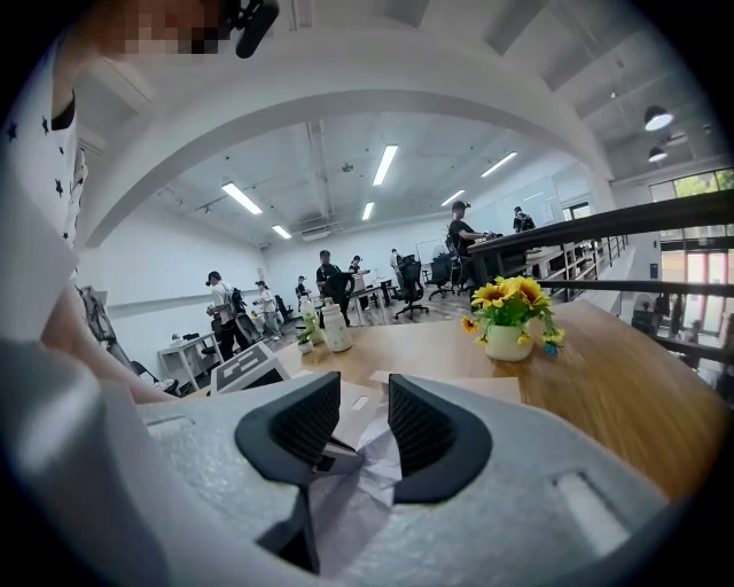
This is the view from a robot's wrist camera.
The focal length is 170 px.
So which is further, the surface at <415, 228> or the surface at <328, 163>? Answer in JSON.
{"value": "surface at <415, 228>"}

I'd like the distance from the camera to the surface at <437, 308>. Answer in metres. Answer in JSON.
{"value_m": 3.26}

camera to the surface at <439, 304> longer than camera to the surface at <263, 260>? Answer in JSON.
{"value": false}

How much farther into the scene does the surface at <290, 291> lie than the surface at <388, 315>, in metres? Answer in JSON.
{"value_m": 2.01}

